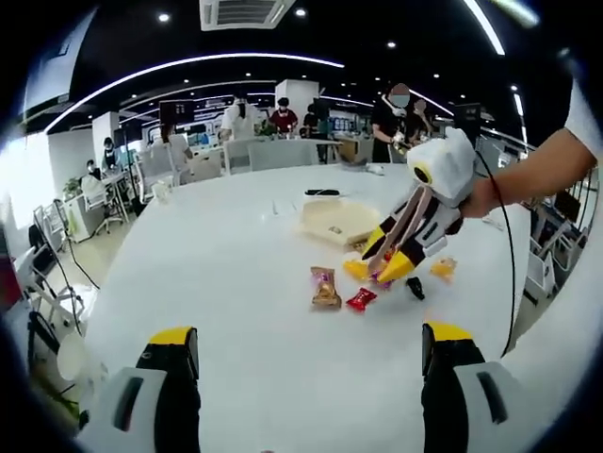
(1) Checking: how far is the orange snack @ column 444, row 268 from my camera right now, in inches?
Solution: 12.7in
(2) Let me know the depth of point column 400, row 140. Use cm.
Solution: 139.9cm
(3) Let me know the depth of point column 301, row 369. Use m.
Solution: 0.193m
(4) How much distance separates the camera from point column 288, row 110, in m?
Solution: 3.689m
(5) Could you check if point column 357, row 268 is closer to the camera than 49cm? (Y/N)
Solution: Y
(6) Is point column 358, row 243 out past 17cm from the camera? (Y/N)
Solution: Y
